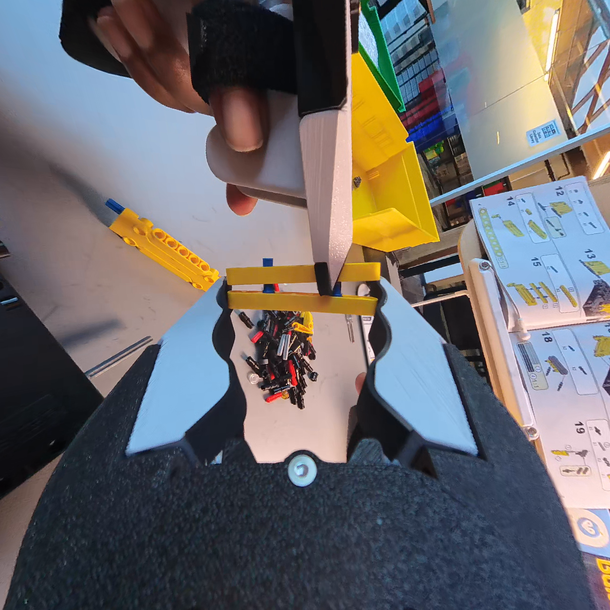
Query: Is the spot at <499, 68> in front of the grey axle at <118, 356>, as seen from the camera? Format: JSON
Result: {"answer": false}
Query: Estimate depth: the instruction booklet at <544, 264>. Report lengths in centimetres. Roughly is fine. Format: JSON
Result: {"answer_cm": 30}
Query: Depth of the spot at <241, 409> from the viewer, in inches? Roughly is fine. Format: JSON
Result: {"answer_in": 3}
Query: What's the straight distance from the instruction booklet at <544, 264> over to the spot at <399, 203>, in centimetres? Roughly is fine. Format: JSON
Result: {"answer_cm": 30}
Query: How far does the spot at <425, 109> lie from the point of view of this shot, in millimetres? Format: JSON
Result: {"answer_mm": 4171}
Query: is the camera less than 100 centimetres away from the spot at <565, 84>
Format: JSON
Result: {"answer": false}
